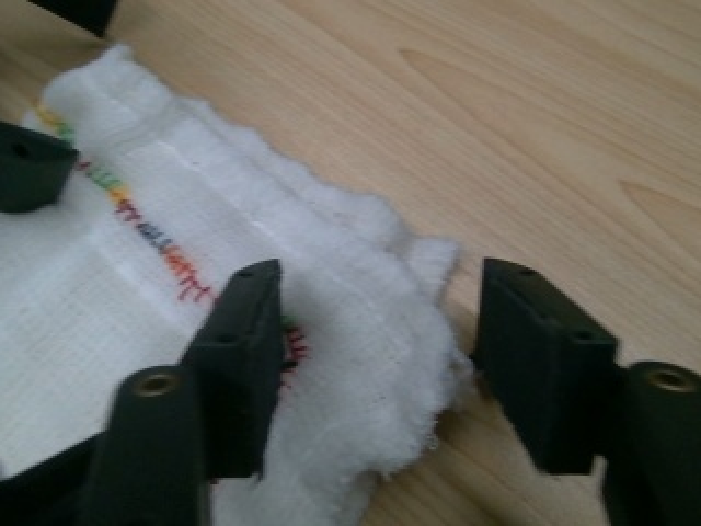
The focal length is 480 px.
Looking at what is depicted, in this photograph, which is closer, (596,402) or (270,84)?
(596,402)

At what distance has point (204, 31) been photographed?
159mm

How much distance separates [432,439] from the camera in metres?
0.099

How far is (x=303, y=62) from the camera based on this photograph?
151 millimetres

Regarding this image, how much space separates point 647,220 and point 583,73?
0.051 m

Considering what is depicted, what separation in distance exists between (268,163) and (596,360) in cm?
8.7

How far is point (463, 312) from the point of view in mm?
102

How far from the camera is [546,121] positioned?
13.6 centimetres

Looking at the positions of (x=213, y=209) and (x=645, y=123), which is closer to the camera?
(x=213, y=209)

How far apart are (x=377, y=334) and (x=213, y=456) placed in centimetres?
3.5

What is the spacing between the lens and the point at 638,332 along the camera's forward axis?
0.110 m

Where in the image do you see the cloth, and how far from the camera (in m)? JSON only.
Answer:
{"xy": [42, 305], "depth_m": 0.093}

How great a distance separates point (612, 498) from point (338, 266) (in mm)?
57

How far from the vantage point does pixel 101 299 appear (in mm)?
94

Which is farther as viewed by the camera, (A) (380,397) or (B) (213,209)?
(B) (213,209)

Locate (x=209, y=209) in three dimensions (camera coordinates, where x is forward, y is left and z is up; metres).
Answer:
(0.104, 0.031, 0.012)

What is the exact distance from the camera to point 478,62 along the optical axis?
0.147 m

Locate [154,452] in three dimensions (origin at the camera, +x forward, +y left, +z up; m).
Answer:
(0.050, 0.021, -0.020)
